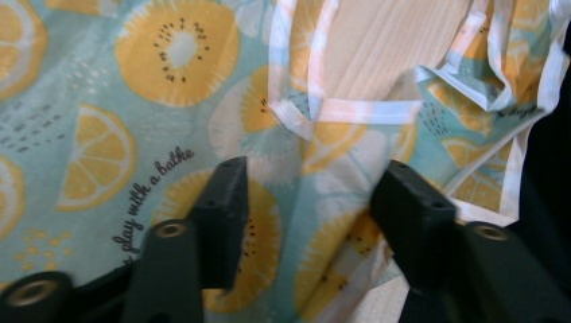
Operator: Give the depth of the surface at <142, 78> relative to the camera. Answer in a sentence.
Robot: In camera coordinates, the surface at <142, 78> has a depth of 107 mm.
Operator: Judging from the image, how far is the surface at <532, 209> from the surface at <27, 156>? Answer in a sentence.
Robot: The surface at <532, 209> and the surface at <27, 156> are 252 mm apart.
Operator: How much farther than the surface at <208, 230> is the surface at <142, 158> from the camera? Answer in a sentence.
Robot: Subtracting the depth of the surface at <208, 230> from that of the surface at <142, 158> gives 30 mm.
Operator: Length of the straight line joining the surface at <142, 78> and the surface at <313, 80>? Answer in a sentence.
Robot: The surface at <313, 80> lies at a distance from the surface at <142, 78> of about 66 mm.
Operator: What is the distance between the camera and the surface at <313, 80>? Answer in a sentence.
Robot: From the look of it, the surface at <313, 80> is 119 mm from the camera.
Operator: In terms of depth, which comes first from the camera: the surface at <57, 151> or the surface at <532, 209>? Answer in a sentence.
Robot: Weighing the surface at <57, 151> against the surface at <532, 209> for camera distance, the nearer is the surface at <57, 151>.
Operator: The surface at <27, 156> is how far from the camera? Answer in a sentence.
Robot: From the look of it, the surface at <27, 156> is 93 mm from the camera.
